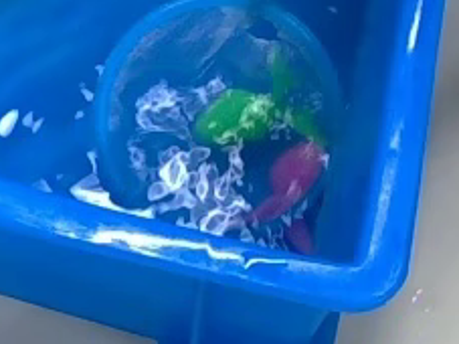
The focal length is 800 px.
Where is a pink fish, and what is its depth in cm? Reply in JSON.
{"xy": [300, 164], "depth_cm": 23.4}
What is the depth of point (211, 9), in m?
0.238
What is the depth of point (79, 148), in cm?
24.3
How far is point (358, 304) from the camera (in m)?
0.156
